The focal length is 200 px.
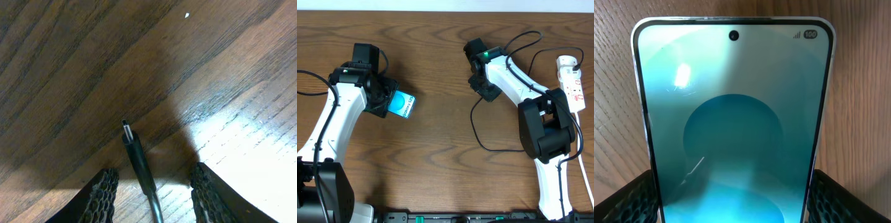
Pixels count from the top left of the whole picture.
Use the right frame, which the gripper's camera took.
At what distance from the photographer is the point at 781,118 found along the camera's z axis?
80 millimetres

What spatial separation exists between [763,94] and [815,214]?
61mm

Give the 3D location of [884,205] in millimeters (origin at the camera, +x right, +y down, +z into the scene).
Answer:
(274, 183, 404)

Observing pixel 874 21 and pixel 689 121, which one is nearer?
pixel 689 121

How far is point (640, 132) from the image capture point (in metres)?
0.183

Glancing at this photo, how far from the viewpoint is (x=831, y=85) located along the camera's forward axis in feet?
0.754

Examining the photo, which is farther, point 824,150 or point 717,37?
point 824,150

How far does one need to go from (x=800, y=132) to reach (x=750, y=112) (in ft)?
0.073

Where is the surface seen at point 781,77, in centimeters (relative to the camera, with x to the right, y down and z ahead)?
(1.4, -1.2, 7.5)

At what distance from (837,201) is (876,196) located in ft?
1.263

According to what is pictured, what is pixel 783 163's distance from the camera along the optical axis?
8.7 centimetres

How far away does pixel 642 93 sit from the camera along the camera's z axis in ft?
0.239

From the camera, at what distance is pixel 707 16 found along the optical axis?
0.522ft

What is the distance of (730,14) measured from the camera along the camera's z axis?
164 millimetres

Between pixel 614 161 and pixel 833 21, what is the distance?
0.825ft

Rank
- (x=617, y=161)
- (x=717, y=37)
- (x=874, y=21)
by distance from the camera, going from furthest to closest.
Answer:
(x=874, y=21) → (x=617, y=161) → (x=717, y=37)

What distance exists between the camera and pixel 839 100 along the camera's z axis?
0.244m
